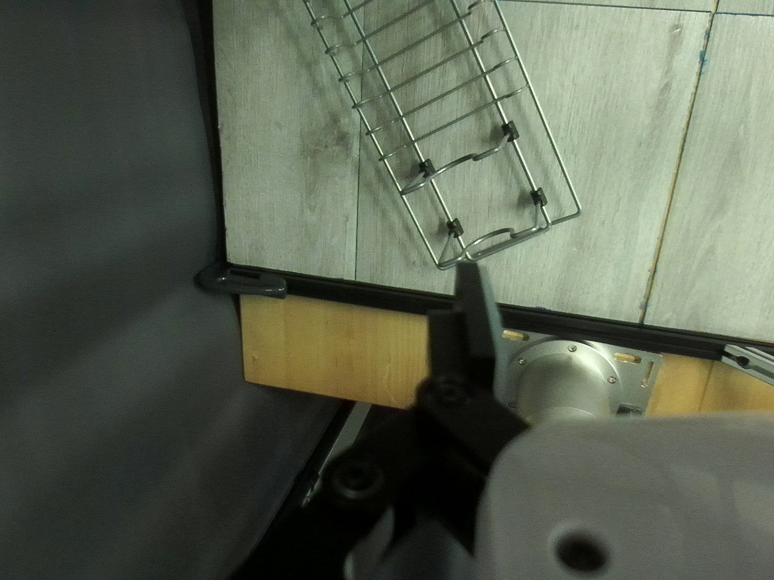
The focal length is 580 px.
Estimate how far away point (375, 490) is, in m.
0.09
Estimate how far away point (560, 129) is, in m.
0.55
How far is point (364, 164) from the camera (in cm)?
60.4
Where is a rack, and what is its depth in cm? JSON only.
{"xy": [436, 39], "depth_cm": 54.6}
